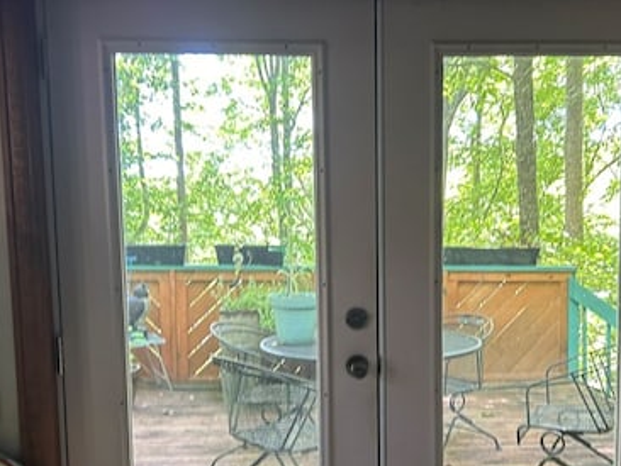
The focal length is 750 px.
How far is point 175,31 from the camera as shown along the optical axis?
1893mm

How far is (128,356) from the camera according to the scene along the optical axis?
6.33ft

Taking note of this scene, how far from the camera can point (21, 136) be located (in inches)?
72.9

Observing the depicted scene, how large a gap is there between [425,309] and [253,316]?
1.45 ft

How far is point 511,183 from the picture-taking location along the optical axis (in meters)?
1.91

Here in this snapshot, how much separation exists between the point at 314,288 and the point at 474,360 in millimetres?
463

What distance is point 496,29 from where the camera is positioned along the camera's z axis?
1901 mm

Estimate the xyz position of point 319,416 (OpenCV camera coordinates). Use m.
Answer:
(0.02, 0.48, 1.94)

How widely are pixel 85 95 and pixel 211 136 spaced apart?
0.31m

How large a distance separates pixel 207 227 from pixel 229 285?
16 cm

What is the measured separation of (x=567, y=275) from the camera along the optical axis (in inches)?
76.2

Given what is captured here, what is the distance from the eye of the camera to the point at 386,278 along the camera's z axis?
1.92 metres

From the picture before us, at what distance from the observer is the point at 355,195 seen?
6.28ft

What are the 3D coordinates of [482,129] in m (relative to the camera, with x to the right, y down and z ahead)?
(0.44, -0.26, 1.91)

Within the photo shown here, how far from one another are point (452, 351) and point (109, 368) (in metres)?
0.88

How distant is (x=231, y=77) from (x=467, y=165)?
0.63 meters

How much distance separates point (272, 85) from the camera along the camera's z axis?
1.91 meters

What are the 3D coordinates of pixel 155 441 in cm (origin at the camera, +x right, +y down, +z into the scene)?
(-40, 55, 195)
